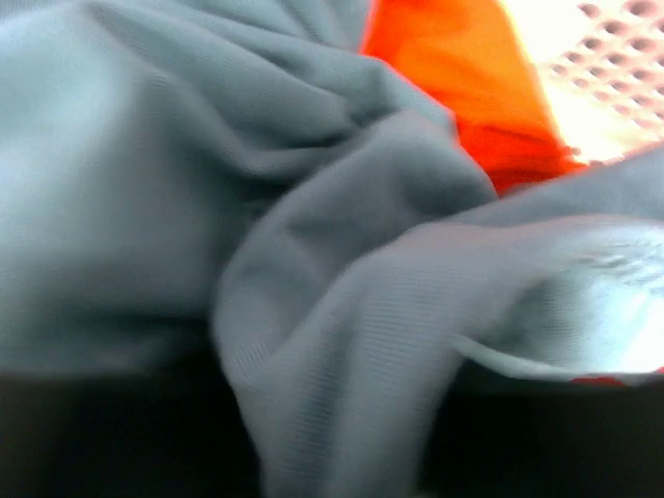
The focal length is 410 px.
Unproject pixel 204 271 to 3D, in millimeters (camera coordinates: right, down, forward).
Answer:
(-30, 5, 94)

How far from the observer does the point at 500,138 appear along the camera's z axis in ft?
0.465

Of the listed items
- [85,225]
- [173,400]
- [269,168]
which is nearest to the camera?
[173,400]

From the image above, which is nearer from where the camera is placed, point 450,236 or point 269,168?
point 450,236

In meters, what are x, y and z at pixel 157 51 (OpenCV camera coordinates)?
(-0.045, -0.050, 0.101)

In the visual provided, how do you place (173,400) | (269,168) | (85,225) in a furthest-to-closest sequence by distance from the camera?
(269,168), (85,225), (173,400)

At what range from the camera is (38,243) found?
8.0 centimetres

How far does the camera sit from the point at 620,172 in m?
0.087

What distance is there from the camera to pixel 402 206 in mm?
107

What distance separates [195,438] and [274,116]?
0.081 m

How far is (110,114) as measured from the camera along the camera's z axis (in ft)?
0.295

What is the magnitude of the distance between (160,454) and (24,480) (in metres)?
0.024

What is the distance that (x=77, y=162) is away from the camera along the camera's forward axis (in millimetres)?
86

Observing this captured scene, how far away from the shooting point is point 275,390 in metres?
0.066

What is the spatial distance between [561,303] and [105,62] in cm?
11.1

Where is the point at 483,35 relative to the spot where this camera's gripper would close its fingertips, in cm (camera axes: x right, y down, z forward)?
(5.7, -9.9, 0.2)

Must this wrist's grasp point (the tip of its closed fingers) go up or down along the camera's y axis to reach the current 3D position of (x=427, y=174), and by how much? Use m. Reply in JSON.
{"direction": "up", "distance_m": 0.037}

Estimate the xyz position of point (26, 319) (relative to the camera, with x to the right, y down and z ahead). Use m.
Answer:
(-0.060, 0.013, 0.078)

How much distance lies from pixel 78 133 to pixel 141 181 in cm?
1.6

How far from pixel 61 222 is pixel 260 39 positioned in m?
0.076

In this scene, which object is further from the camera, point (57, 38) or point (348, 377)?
point (57, 38)

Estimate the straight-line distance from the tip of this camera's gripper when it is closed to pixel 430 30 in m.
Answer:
0.106

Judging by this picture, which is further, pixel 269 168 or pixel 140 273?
pixel 269 168

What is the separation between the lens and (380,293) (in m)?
0.070

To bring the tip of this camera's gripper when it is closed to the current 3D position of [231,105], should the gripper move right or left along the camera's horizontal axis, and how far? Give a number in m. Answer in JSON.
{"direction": "left", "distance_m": 0.026}

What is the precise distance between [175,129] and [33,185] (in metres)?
0.032

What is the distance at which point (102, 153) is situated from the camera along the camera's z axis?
88 millimetres
